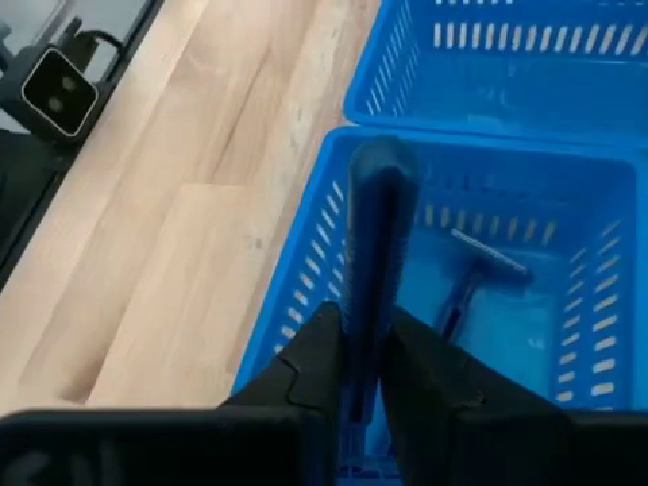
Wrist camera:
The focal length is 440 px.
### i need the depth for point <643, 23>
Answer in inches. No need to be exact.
8

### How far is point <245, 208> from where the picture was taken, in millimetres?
233

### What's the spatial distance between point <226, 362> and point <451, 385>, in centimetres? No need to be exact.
15

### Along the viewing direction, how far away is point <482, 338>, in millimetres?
175

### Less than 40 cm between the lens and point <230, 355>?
yes

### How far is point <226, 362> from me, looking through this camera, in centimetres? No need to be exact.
19

